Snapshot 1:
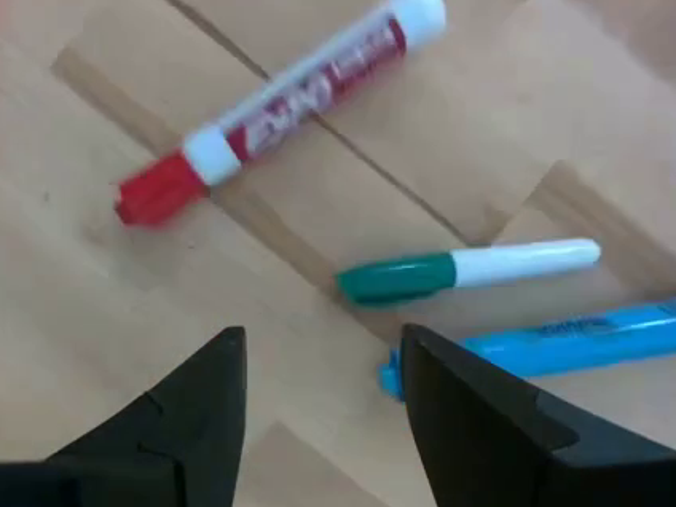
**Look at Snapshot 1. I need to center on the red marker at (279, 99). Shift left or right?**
Left

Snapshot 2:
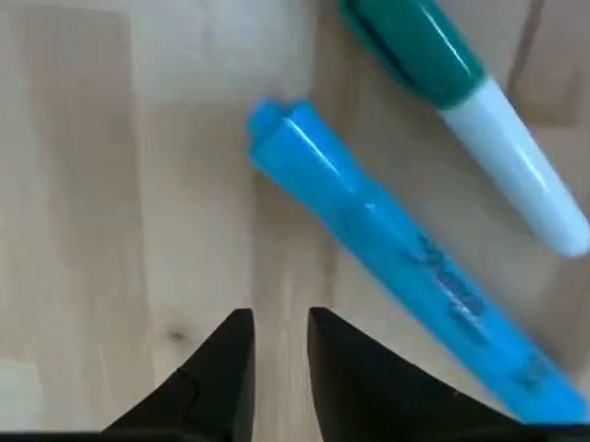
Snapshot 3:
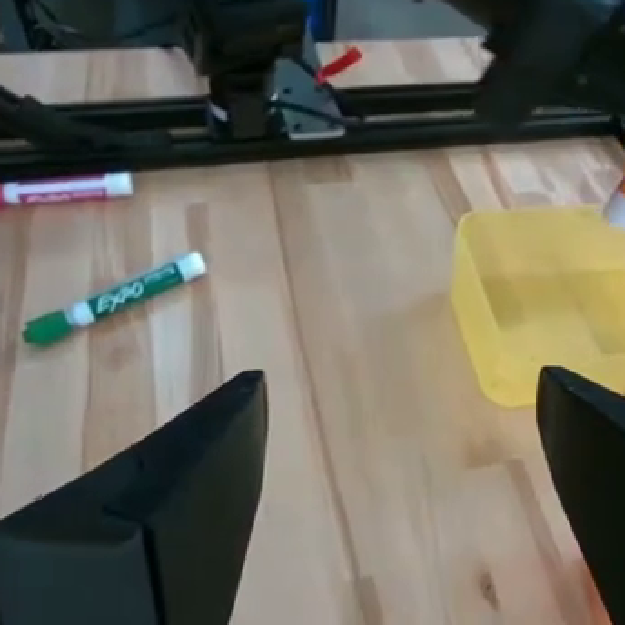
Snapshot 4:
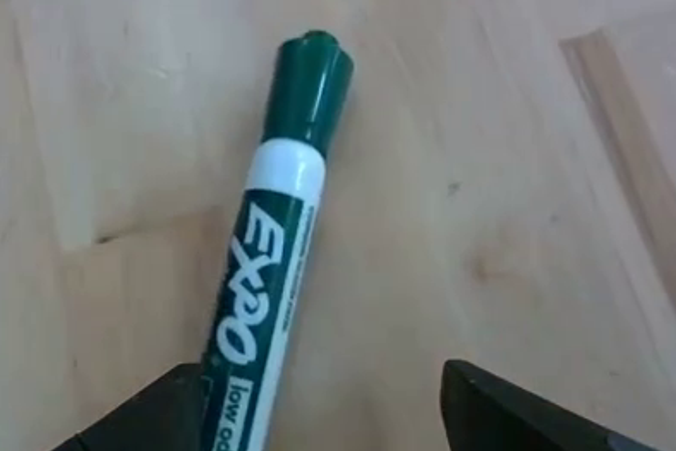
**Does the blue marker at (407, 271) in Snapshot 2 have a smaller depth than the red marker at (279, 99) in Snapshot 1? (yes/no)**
Yes

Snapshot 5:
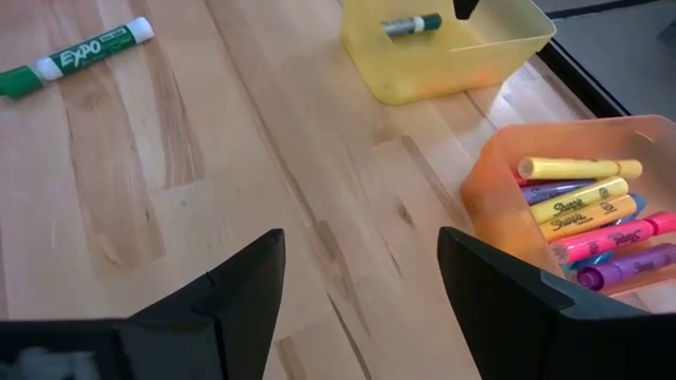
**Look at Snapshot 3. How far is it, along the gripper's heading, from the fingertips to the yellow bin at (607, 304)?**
33.0 cm

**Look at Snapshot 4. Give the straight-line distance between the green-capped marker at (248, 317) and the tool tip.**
2.2 cm

